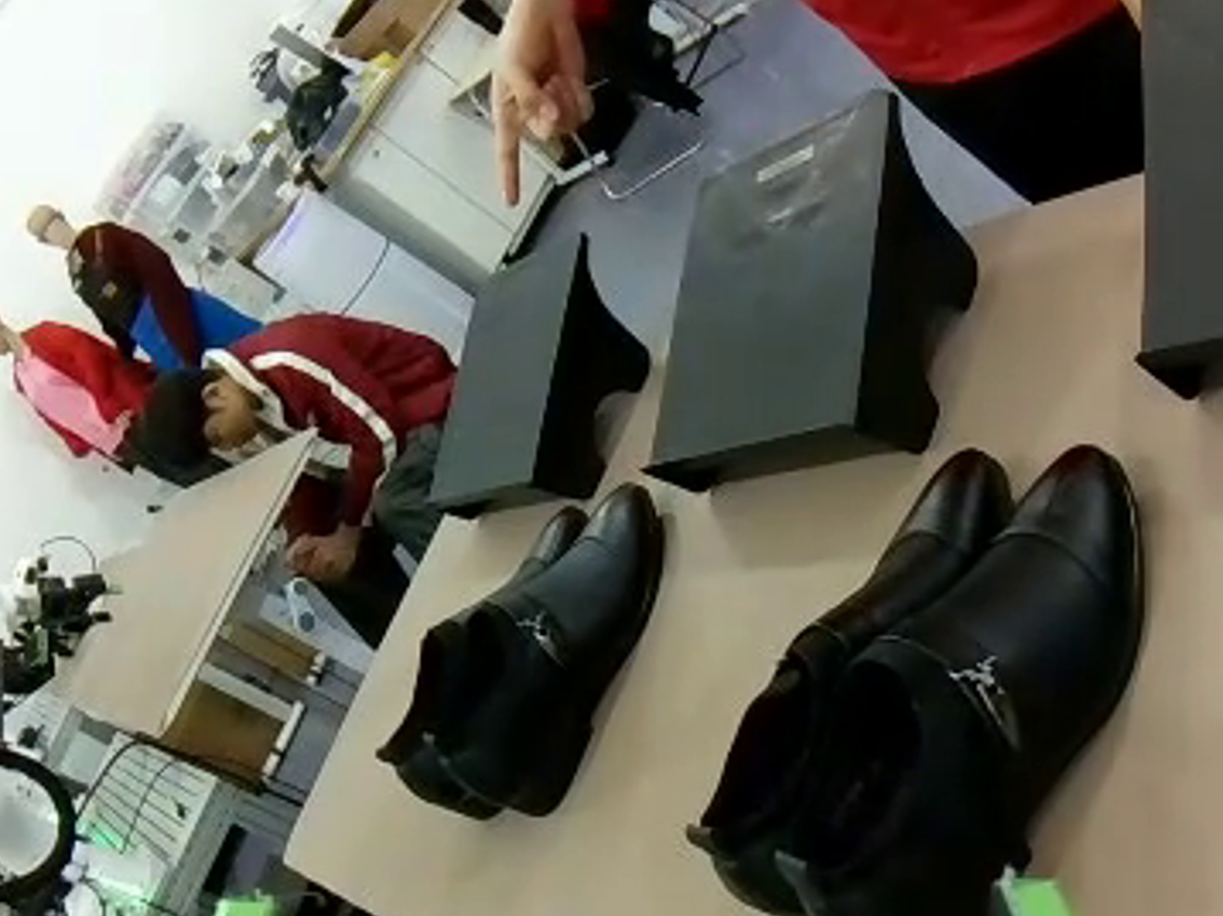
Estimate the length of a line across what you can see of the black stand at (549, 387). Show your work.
Real span: about 24.3 cm
Opposite edges: (522, 500), (585, 241)
Apparent span = sqrt((585 - 522)^2 + (500 - 241)^2) = 267 px
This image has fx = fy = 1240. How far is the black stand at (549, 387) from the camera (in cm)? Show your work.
Distance = focal length * real span / apparent span = 1240 * 24.3 / 267 = 112.9 cm
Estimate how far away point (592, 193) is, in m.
4.56
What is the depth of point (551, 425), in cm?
105.7
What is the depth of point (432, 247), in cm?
451.2
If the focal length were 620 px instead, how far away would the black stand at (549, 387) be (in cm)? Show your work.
Distance = focal length * real span / apparent span = 620 * 24.3 / 267 = 56.4 cm
